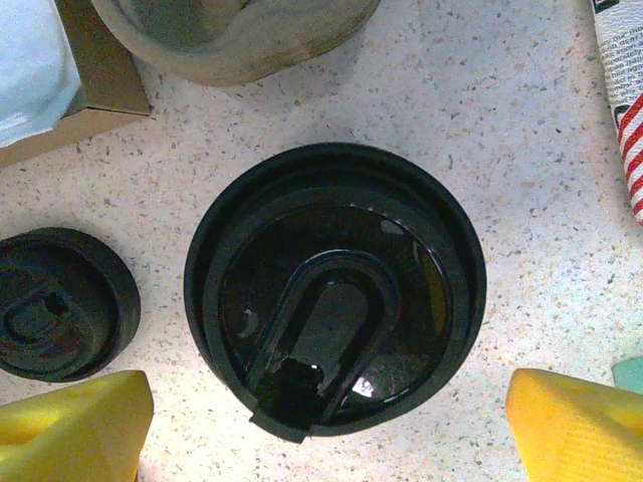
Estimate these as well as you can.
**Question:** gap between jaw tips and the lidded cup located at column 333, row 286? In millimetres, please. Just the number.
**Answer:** 25

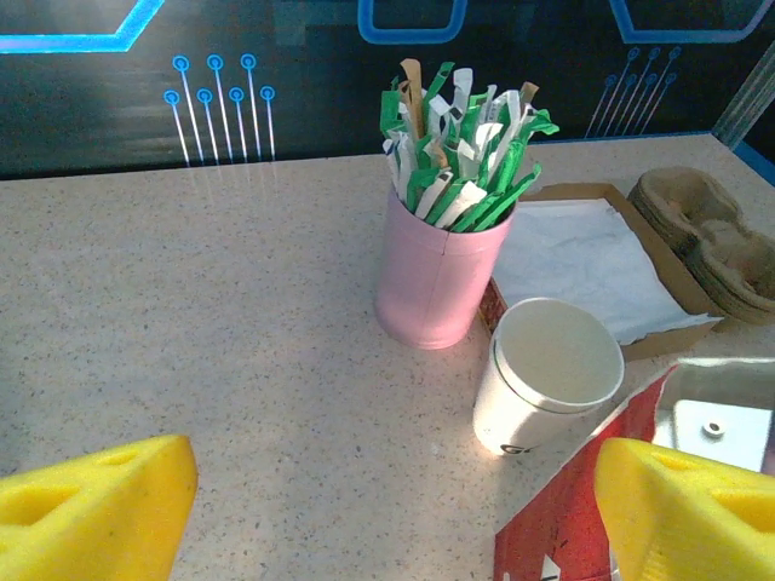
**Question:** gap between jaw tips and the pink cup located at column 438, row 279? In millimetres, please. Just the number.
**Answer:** 295

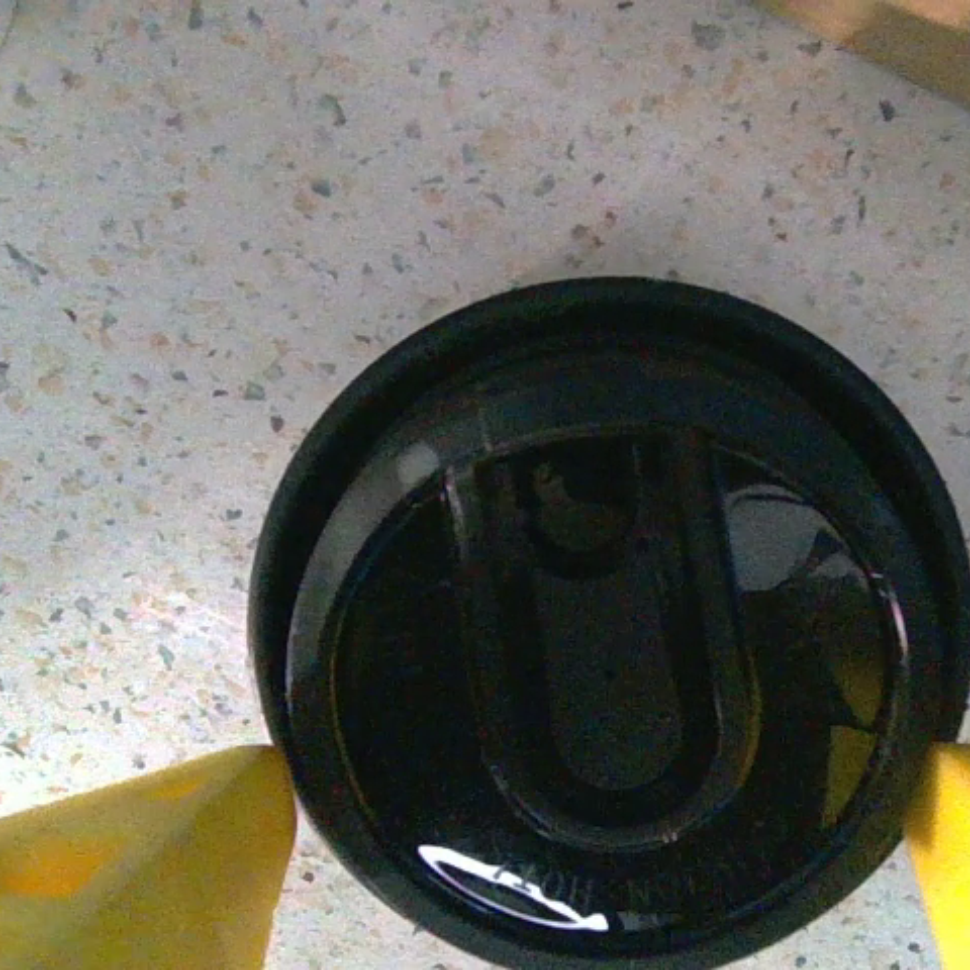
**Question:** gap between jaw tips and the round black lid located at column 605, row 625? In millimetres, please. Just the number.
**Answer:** 24

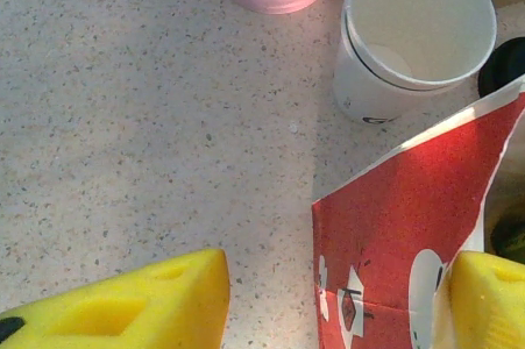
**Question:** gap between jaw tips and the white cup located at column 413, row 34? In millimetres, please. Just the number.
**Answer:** 256

